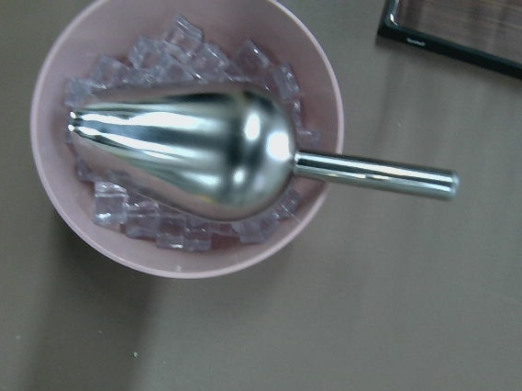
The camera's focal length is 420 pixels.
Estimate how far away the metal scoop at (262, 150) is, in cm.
26.3
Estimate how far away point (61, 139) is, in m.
0.295
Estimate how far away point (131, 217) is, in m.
0.312
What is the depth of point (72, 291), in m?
0.359
